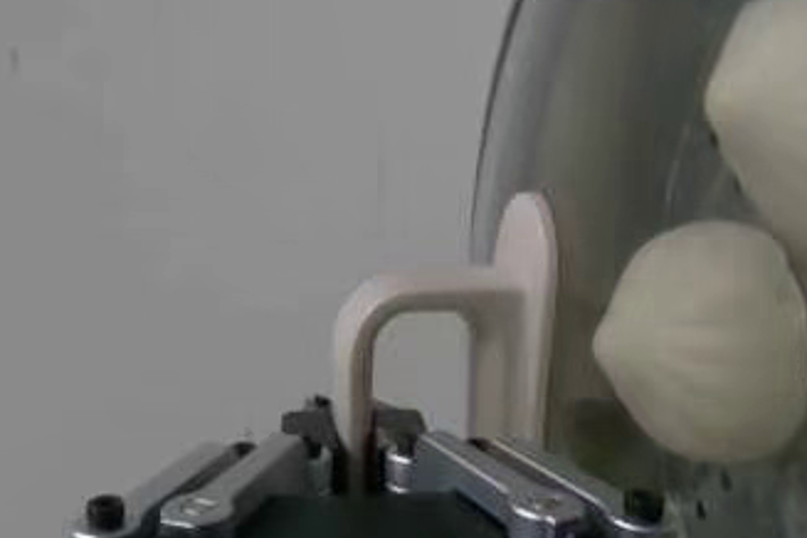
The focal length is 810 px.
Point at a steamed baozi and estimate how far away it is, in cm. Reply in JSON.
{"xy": [702, 334], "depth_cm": 24.1}
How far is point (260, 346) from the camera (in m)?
0.495
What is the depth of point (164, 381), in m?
0.493
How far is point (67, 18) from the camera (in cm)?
48.2
